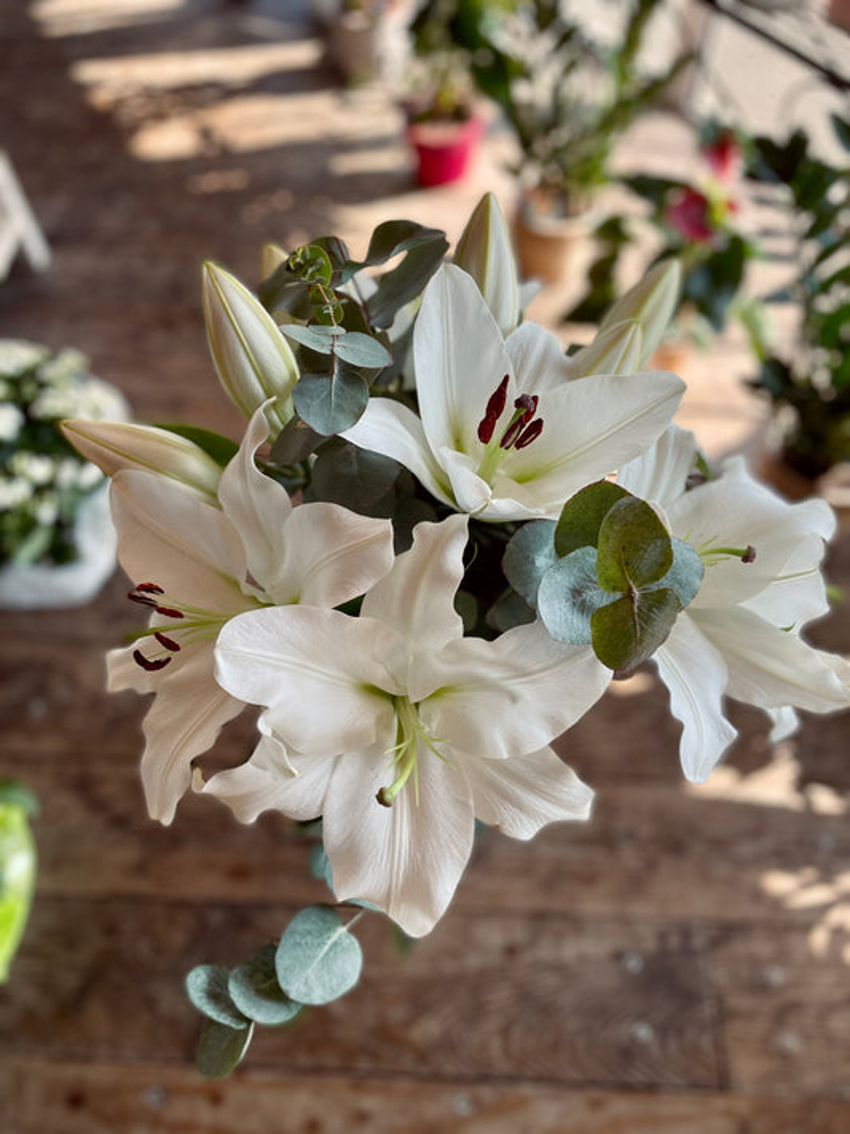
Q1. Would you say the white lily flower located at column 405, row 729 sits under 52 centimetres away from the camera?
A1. No.

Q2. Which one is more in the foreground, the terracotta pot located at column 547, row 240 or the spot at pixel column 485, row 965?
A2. spot at pixel column 485, row 965

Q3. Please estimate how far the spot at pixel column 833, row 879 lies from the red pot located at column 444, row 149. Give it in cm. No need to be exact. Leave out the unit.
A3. 122

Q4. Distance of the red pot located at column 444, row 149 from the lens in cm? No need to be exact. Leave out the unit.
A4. 193

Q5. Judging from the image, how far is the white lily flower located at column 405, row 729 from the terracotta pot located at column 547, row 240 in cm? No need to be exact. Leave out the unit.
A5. 119

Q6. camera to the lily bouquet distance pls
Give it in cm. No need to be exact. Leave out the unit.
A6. 66

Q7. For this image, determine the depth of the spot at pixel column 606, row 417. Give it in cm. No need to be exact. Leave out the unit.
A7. 68

